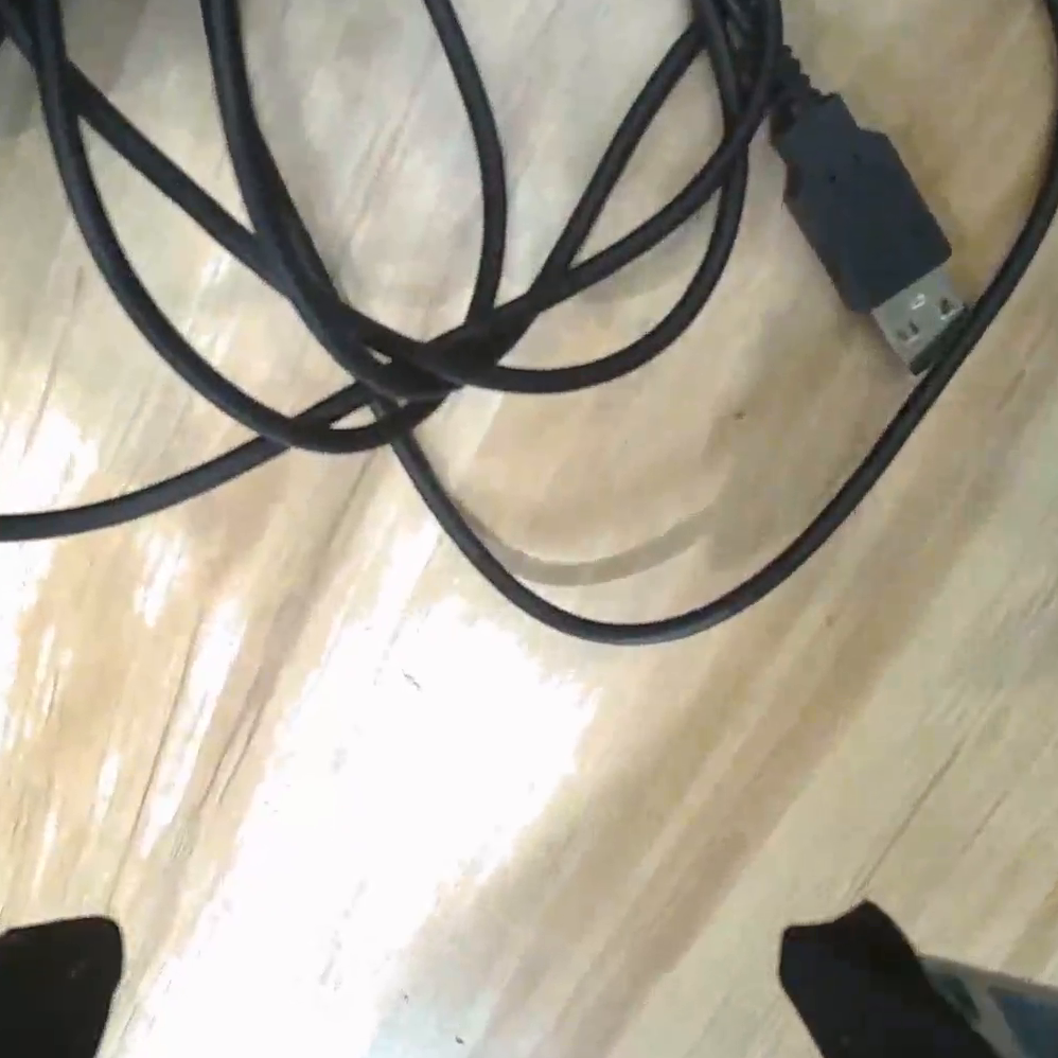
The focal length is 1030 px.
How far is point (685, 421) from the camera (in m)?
0.15
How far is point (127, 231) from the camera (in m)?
0.15
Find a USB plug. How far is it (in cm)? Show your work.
Pixel: (850, 196)
Edges: (797, 98), (940, 350)
Apparent size = √((940 − 797)² + (350 − 98)²) = 290 px
Real size ≈ 4.1 cm
Distance = focal length × real size / apparent size = 1030 × 4.1 / 290 = 14.6 cm
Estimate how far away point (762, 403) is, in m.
0.15
